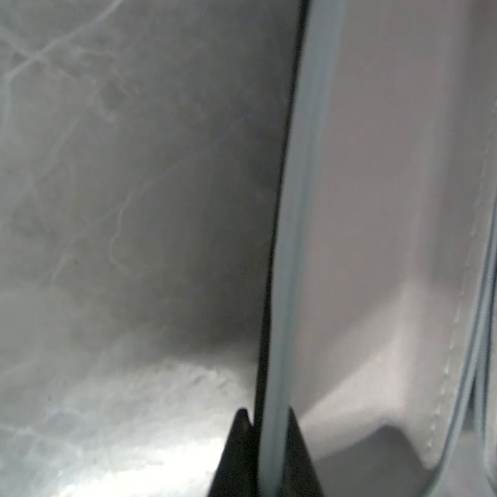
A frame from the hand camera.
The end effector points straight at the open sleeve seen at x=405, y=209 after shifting 50 millimeters right and 47 millimeters up.
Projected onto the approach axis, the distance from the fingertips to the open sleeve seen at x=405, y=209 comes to 42 millimeters.
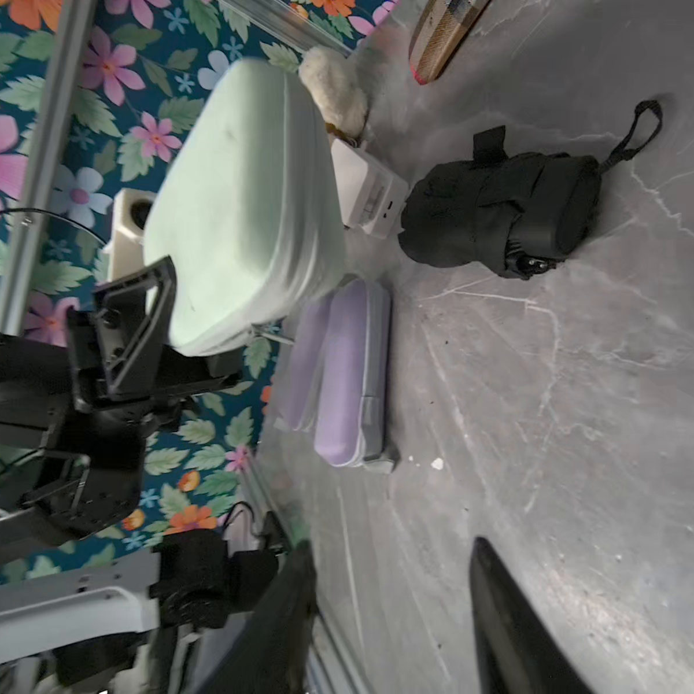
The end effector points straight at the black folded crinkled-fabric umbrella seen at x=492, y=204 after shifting 70 millimeters right and 48 millimeters up.
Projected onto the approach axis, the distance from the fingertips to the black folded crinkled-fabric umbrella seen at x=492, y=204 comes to 198 millimeters.
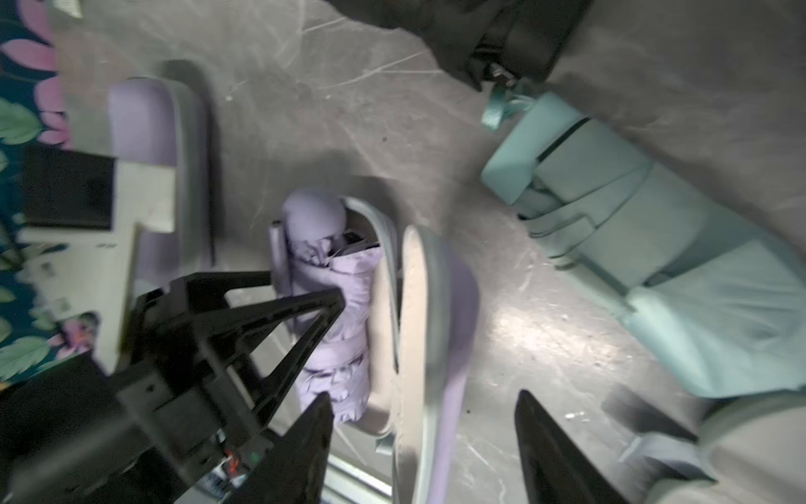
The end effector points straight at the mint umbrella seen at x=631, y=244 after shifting 94 millimeters right and 33 millimeters up.
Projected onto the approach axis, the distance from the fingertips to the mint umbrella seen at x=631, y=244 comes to 50 millimeters.
